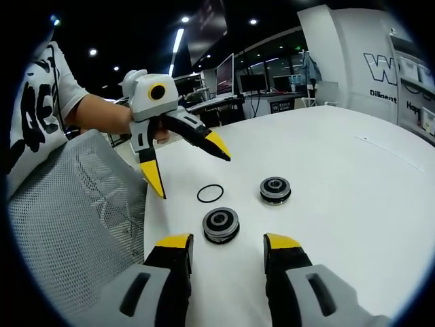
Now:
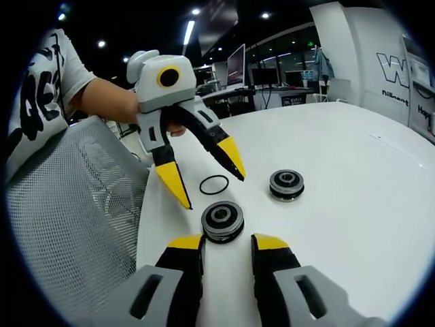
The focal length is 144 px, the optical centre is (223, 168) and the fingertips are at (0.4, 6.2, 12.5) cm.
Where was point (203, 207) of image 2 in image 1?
[203, 213]
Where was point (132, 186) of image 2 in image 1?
[128, 195]
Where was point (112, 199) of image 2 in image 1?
[110, 208]
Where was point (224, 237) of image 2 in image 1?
[223, 238]
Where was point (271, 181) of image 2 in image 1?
[261, 188]
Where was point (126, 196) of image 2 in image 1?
[124, 205]
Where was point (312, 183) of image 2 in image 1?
[300, 187]
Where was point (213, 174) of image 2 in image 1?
[209, 183]
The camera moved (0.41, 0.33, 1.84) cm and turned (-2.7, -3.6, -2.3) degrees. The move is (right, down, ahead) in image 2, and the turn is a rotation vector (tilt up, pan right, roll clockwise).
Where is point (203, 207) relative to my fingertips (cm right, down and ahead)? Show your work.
Same point in image 1: (203, 213)
Lens distortion: small
With the camera's turn undone = (203, 213) rotated by (2.7, 3.6, 2.3) degrees = (211, 205)
Parallax in x = 211 - 203 = 8 px, too small to triangulate
Depth ≈ 17.2 cm
Right of the camera ≈ -2.5 cm
Down from the camera ≈ 4.8 cm
Offset = (right, down, depth) - fingertips = (-2.5, 4.8, 17.2) - (0.4, 6.2, 12.5) = (-2.9, -1.4, 4.7) cm
Is that point where the fingertips would close? no
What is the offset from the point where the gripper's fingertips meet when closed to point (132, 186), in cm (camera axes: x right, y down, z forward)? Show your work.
Same point in image 1: (128, 195)
Lens distortion: too large to triangulate
Depth ≈ 23.2 cm
Right of the camera ≈ -17.1 cm
Down from the camera ≈ 3.4 cm
Offset = (right, down, depth) - fingertips = (-17.1, 3.4, 23.2) - (0.4, 6.2, 12.5) = (-17.5, -2.8, 10.7) cm
Is that point where the fingertips would close? no
